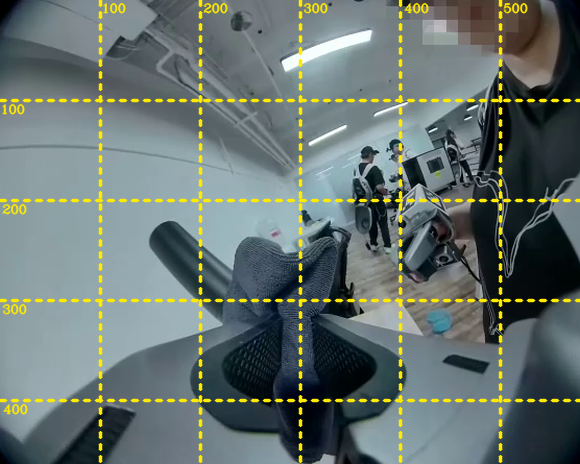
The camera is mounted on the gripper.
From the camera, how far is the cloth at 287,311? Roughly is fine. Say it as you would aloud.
Nine centimetres
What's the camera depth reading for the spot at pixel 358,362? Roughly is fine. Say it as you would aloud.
Six centimetres
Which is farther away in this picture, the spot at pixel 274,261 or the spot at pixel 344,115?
The spot at pixel 344,115
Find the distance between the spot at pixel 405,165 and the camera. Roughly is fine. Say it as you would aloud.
One hundred fifty-eight centimetres
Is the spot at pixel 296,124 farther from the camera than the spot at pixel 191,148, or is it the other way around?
The spot at pixel 296,124
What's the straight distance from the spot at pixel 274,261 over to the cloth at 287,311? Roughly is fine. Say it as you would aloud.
Three centimetres
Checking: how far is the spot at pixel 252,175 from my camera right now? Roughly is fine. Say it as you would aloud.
Two hundred eighty-five centimetres
